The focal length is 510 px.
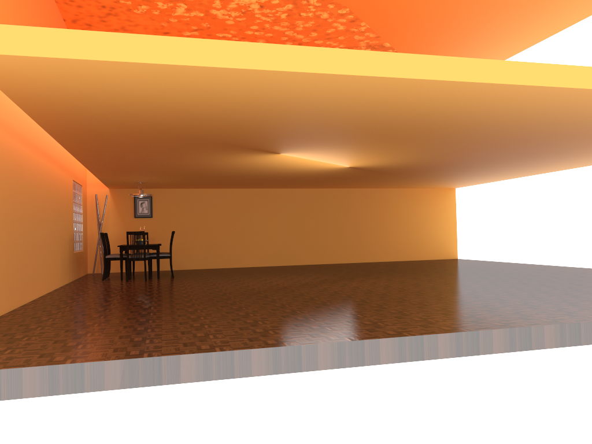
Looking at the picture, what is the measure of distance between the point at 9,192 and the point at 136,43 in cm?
295

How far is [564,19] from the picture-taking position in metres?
8.62

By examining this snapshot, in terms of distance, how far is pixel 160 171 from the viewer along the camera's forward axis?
7932 millimetres

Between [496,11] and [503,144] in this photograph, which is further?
[496,11]

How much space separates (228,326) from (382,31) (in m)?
6.81

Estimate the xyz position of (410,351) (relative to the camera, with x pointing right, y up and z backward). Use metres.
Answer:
(0.75, -0.85, -3.37)

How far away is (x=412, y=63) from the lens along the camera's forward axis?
344 centimetres

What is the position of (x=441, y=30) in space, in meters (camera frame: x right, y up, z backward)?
(2.54, 3.35, -8.96)

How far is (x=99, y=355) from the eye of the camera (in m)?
3.04

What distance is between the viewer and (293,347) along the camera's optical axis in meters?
3.18

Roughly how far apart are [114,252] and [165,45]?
8.17 metres

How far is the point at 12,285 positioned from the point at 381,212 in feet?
27.6

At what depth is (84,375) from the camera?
287 cm

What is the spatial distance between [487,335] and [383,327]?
709 mm

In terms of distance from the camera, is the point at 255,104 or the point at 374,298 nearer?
the point at 255,104

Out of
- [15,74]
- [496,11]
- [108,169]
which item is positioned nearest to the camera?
[15,74]

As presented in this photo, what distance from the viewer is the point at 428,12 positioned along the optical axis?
8.21m

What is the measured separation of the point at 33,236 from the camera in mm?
6035

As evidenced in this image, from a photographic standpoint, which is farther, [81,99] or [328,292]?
[328,292]

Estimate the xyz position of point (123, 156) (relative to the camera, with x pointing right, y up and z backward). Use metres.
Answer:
(-2.15, 0.82, -6.39)

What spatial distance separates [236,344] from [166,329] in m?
0.82

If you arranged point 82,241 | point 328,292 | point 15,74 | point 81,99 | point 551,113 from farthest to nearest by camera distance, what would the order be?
point 82,241 > point 328,292 > point 551,113 > point 81,99 > point 15,74

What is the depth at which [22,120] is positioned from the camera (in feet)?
18.4
